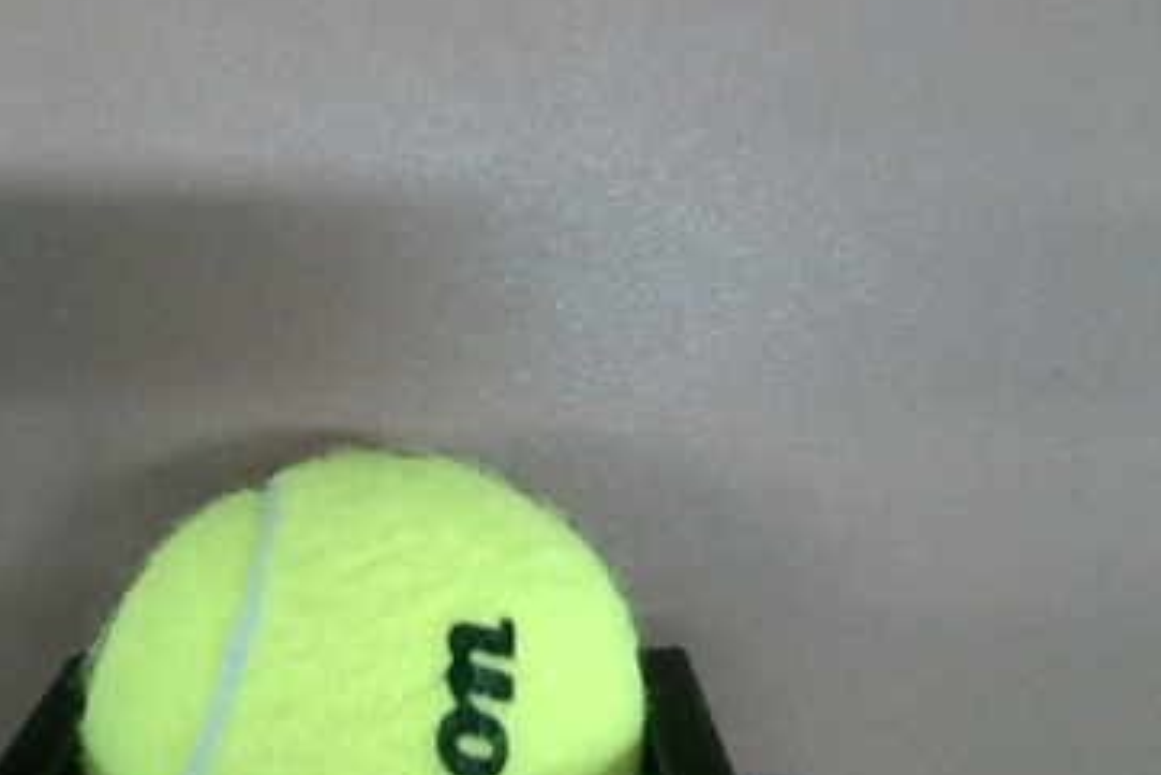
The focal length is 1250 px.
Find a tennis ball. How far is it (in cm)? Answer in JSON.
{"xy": [365, 709], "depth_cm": 12.1}
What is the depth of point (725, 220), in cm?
17.2
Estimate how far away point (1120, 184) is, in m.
0.178
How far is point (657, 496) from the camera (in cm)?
17.1
